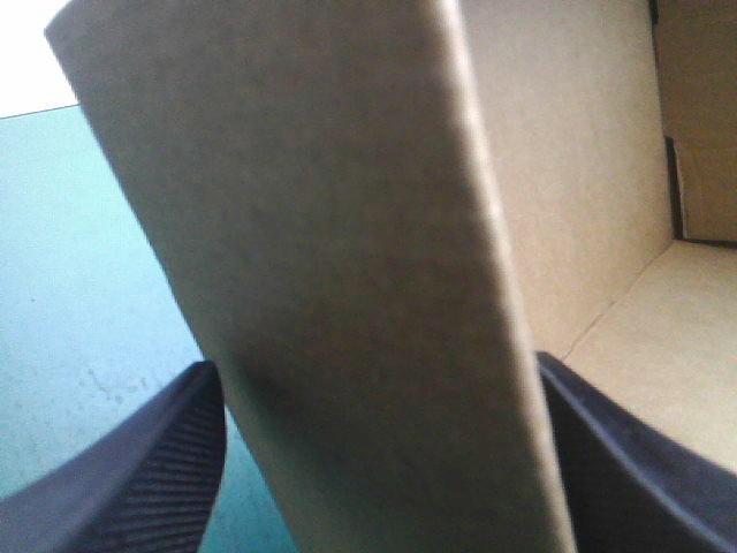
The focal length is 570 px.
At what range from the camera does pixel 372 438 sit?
0.327ft

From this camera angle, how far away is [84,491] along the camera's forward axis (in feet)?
0.238

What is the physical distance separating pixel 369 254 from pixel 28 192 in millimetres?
486

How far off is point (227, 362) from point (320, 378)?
0.033m

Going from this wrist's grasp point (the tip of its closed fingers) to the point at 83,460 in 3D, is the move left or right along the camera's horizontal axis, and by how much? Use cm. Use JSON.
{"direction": "left", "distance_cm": 4.1}

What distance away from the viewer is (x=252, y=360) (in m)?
0.116

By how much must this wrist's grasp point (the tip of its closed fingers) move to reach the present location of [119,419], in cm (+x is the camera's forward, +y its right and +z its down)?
(28.5, -17.4, 9.0)

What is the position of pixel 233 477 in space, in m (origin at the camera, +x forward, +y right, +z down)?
(0.401, -0.091, 0.161)

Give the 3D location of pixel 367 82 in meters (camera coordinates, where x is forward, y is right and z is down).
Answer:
(0.065, 0.000, -0.019)

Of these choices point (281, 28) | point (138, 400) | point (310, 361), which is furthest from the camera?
point (138, 400)

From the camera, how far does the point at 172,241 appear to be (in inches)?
4.58

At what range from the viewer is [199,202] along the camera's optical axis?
0.332 ft

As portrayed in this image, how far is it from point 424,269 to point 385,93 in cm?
2.3

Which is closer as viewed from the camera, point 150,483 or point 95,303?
point 150,483

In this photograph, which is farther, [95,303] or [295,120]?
[95,303]

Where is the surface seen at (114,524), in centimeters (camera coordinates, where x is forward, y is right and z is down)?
(7.1, -3.1, 3.4)

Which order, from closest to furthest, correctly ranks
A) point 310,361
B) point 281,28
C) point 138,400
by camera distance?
point 281,28
point 310,361
point 138,400

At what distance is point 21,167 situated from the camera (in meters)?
0.485

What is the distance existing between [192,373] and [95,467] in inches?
1.17

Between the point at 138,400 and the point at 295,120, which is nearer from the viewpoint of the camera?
the point at 295,120

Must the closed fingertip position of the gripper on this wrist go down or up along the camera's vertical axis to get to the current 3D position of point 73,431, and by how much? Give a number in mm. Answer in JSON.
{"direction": "down", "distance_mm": 93}

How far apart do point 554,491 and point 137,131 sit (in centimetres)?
9.1

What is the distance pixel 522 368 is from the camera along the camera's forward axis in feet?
0.232

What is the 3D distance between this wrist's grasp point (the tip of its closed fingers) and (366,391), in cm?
2.8

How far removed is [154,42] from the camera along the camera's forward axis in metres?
0.088

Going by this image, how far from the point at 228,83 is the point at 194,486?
6.9cm

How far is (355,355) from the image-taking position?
0.299 ft
